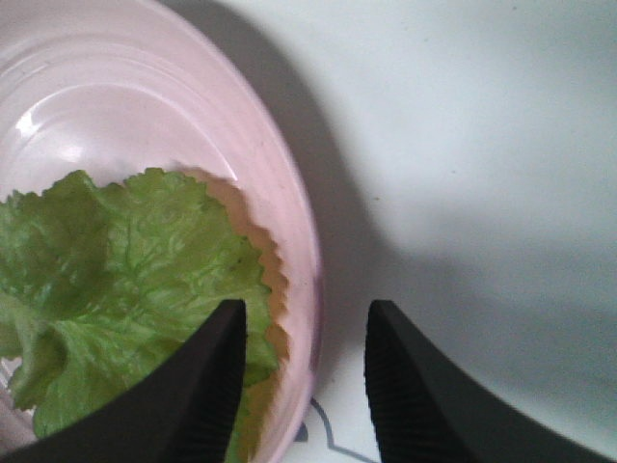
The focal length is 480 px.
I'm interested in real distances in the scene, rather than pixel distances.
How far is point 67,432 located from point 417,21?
0.14m

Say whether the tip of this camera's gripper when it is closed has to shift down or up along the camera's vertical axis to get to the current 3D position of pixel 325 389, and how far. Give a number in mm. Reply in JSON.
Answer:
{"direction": "down", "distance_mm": 32}

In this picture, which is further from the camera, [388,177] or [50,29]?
[50,29]

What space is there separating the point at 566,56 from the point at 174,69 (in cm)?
12.6

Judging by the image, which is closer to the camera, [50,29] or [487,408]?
[487,408]

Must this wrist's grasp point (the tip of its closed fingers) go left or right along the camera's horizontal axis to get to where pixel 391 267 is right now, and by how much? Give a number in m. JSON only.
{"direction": "right", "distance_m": 0.028}

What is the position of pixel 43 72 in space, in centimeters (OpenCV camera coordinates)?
(-10.6, -5.8, 19.5)

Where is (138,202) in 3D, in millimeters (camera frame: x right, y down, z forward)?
(-57, -5, 163)

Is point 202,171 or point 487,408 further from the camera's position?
point 202,171

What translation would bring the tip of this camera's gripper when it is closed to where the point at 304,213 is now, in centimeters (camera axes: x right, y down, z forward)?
(-0.1, -3.1, 4.2)

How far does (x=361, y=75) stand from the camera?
154 mm

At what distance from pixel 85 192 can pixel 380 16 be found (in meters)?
0.11

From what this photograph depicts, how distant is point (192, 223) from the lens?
0.16 metres

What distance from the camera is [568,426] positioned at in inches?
5.70

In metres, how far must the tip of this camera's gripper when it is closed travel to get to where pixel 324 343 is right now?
0.05

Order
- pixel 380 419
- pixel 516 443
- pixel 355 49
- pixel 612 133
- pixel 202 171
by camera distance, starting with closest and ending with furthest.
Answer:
1. pixel 516 443
2. pixel 380 419
3. pixel 612 133
4. pixel 355 49
5. pixel 202 171

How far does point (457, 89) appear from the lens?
14.4cm

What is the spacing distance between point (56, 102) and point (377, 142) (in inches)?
5.26

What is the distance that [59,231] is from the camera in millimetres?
162

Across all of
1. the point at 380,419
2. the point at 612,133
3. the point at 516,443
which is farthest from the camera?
the point at 612,133

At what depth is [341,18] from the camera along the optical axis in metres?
0.15

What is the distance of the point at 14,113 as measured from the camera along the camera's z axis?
20.5cm

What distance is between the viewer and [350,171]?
15.9 cm

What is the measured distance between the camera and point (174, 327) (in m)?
0.15

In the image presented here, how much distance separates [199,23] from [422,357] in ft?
0.45

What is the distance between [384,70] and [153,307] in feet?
0.34

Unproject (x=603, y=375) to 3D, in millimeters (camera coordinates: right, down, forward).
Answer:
(86, 46, 140)
